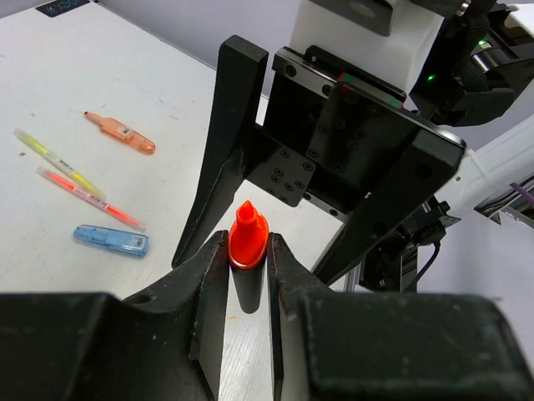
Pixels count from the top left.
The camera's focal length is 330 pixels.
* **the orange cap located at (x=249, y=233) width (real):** 1.5 centimeters.
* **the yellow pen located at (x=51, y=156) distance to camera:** 42.9 centimeters.
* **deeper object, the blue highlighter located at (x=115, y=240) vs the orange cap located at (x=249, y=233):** The blue highlighter.
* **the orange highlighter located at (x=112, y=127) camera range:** 48.7 centimeters.
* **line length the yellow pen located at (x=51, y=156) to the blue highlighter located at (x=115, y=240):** 15.1 centimeters.
